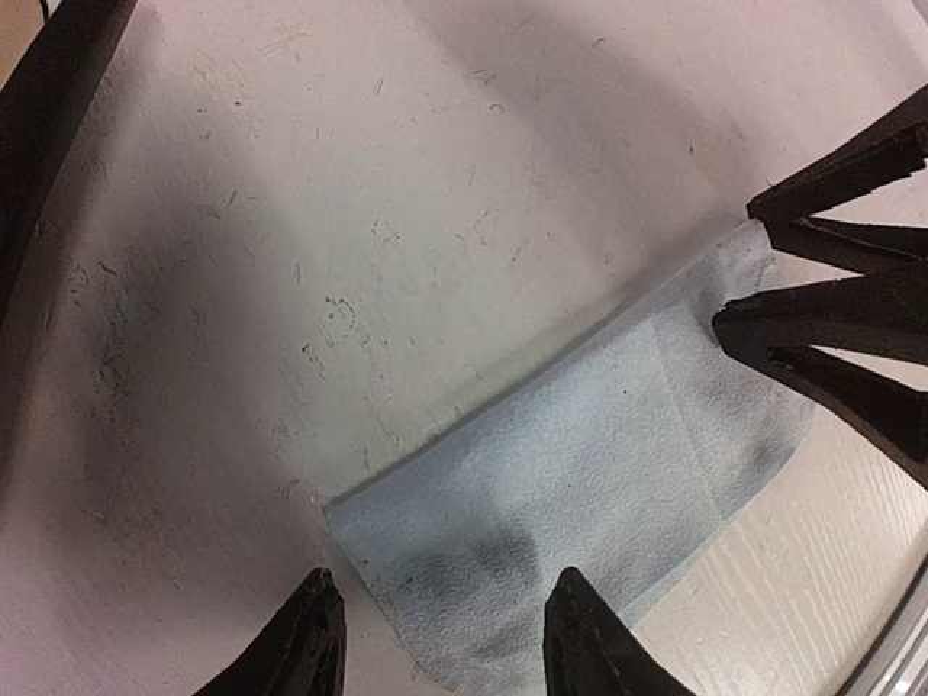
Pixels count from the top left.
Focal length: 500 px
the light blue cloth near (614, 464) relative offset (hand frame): 1.6 inches right; 0.5 inches up; 1.1 inches forward.
